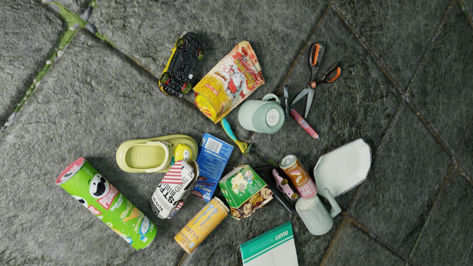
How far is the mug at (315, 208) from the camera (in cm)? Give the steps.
Endpoints: (301, 197), (324, 234)
Actual size ≈ 13.3 cm
Size in pixels = √((324 − 301)² + (234 − 197)²) = 44 px
Focal length ≈ 340 px
Depth = focal length × actual size ÷ size in pixels = 340 × 13.3 ÷ 44 = 102.8 cm
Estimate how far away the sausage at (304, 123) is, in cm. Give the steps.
Endpoints: (289, 108), (317, 138)
Actual size ≈ 12.2 cm
Size in pixels = √((317 − 289)² + (138 − 108)²) = 41 px
Depth = focal length × actual size ÷ size in pixels = 340 × 12.2 ÷ 41 = 101.2 cm
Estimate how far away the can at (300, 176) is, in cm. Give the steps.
Endpoints: (284, 156), (312, 197)
Actual size ≈ 14.6 cm
Size in pixels = √((312 − 284)² + (197 − 156)²) = 50 px
Depth = focal length × actual size ÷ size in pixels = 340 × 14.6 ÷ 50 = 99.3 cm
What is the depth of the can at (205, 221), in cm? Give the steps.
Endpoints: (223, 203), (181, 246)
Actual size ≈ 15.4 cm
Size in pixels = √((223 − 181)² + (246 − 203)²) = 60 px
Depth = focal length × actual size ÷ size in pixels = 340 × 15.4 ÷ 60 = 87.3 cm
